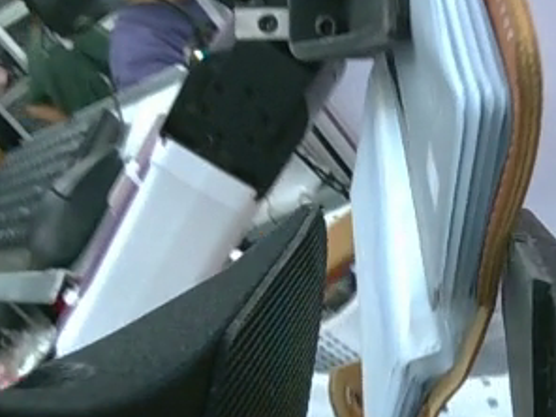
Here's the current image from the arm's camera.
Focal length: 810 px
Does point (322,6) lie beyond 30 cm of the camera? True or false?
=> False.
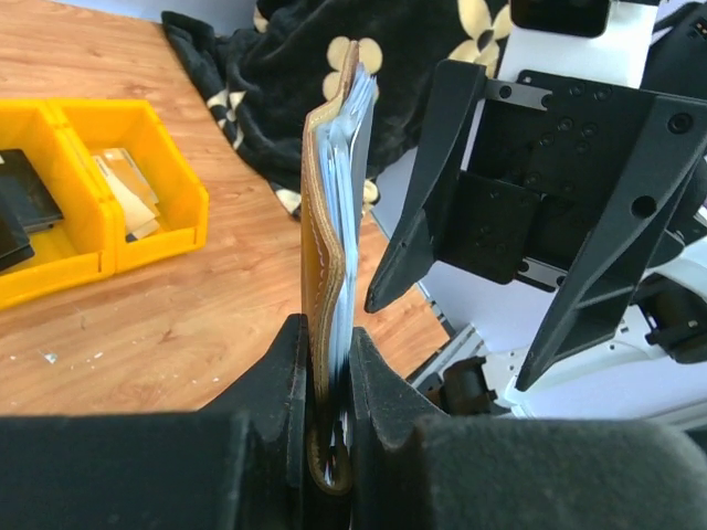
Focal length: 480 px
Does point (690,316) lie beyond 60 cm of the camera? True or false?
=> False.
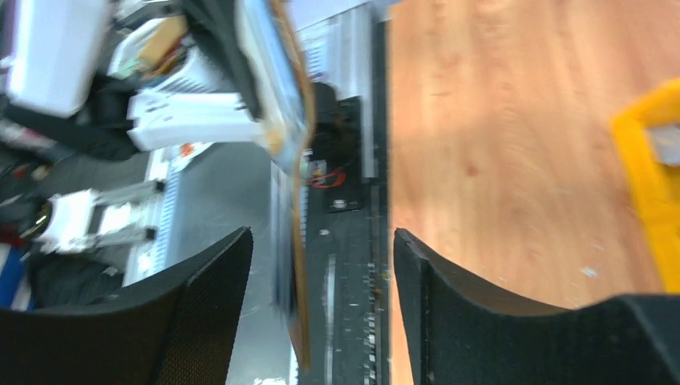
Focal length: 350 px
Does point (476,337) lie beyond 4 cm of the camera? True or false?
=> True.
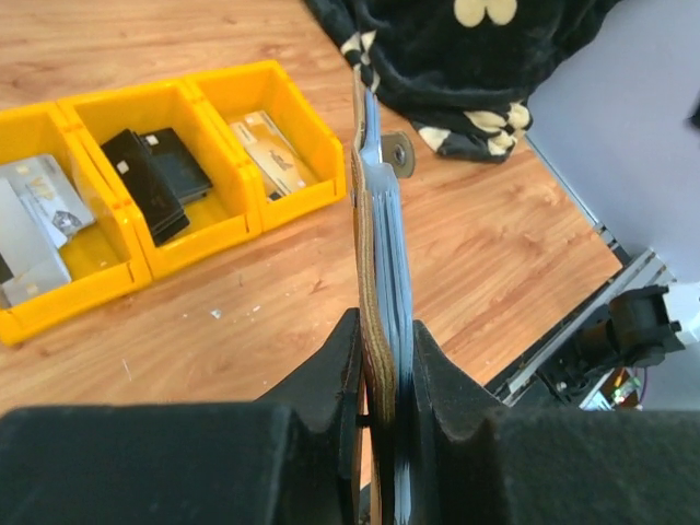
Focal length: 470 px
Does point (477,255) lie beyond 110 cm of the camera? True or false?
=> False.
